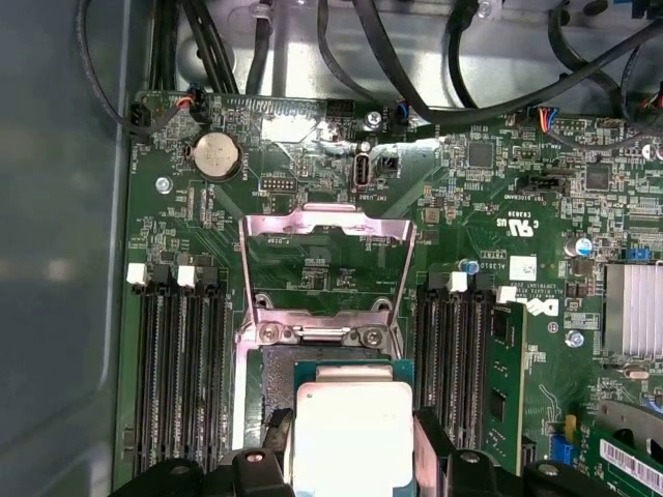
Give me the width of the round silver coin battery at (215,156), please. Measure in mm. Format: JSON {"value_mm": 20}
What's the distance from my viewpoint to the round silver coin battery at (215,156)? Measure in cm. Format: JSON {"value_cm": 18}
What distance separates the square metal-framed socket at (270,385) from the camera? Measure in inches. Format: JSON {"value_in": 7}
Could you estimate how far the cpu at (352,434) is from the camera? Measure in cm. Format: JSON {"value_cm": 14}
